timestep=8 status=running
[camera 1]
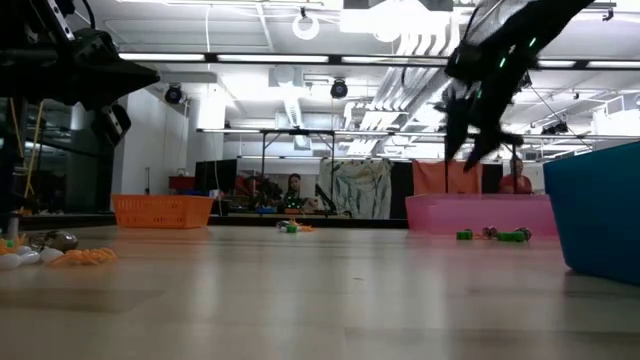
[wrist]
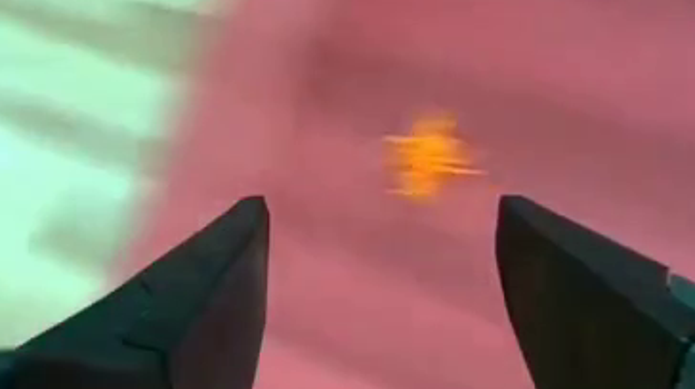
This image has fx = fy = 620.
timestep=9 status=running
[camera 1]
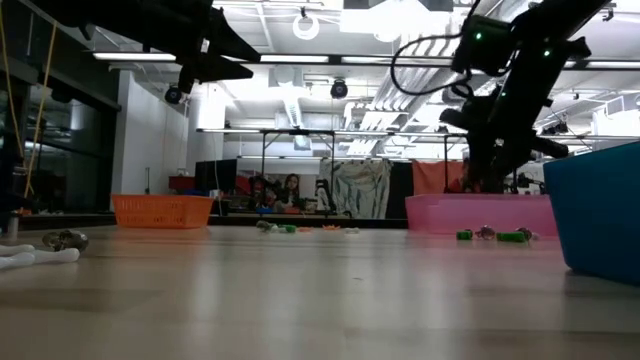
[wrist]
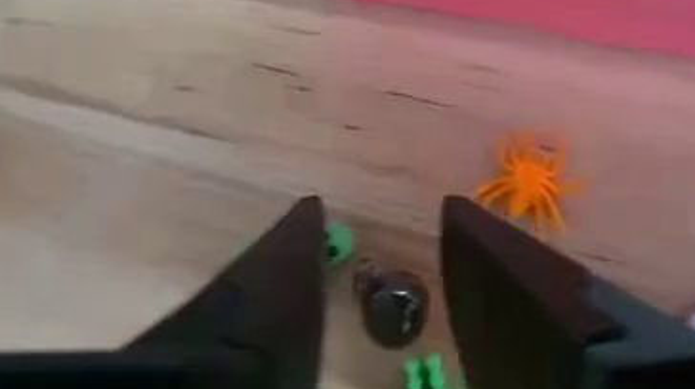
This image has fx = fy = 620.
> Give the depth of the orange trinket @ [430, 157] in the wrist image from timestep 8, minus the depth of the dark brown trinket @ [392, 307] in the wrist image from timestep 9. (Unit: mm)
51 millimetres
